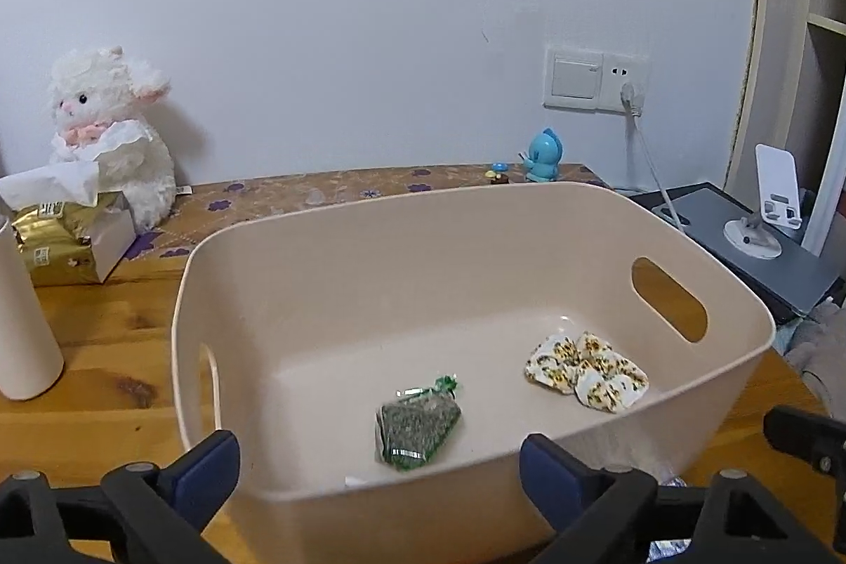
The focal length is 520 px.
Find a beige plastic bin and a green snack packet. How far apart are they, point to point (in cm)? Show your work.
Beige plastic bin: pixel (309, 292), depth ≈ 34.7 cm
Green snack packet: pixel (416, 429), depth ≈ 30.0 cm
Gap in the image plane ≈ 10.6 cm
Depth gap = 34.7 − 30.0 = 4.7 cm
Distance = √(gap in the image plane² + depth gap²) = √(10.6² + 4.7²) = 11.6 cm
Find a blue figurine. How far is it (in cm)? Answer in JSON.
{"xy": [542, 157], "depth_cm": 64.0}
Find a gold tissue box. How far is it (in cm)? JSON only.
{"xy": [61, 246], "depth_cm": 45.7}
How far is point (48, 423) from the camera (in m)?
0.327
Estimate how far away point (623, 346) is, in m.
0.360
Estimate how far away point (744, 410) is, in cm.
32.3
